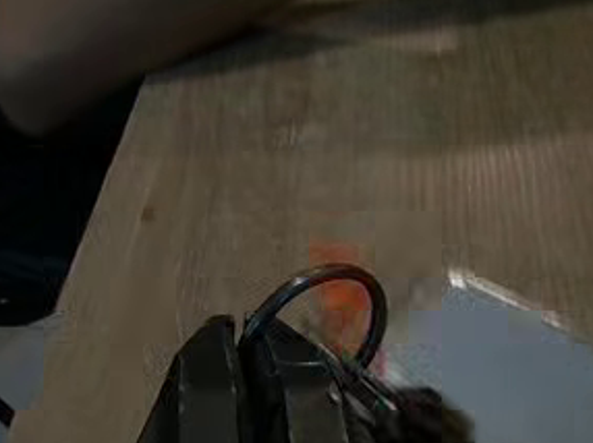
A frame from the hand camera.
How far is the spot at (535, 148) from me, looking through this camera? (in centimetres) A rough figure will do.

30cm

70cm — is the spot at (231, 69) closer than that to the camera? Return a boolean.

true

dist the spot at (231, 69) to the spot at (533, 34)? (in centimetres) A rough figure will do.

13cm

